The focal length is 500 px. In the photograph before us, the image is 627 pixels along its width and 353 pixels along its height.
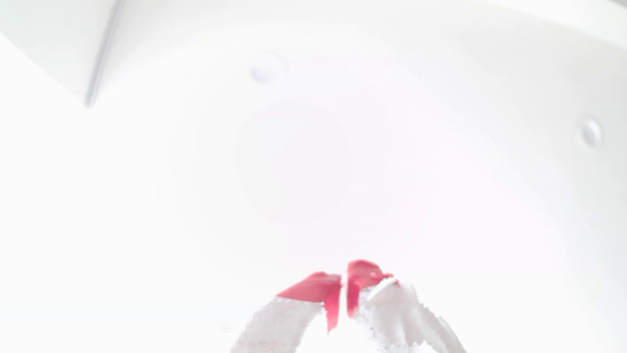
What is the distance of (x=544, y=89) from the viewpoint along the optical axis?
1.483 feet

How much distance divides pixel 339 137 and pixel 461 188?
118mm

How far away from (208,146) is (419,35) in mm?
218

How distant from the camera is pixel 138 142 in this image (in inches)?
16.69

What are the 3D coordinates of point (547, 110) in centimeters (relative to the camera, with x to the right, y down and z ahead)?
(23.5, -6.7, 44.8)

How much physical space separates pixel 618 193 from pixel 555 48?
170 mm

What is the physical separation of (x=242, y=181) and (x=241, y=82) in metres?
0.090

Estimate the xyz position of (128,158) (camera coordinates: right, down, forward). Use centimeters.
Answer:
(-16.4, -1.6, 42.0)

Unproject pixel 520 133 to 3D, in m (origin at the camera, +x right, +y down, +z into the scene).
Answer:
(0.198, -0.042, 0.442)

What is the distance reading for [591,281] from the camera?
41.5cm

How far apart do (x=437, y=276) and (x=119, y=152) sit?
11.79 inches

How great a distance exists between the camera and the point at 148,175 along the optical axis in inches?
16.46

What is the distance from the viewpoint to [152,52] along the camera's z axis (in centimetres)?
43.1

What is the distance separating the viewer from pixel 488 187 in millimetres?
430

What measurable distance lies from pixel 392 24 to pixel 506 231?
217 millimetres

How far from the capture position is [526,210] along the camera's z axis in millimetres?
428

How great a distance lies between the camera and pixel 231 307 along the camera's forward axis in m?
0.395

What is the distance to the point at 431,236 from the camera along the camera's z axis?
41.8 centimetres
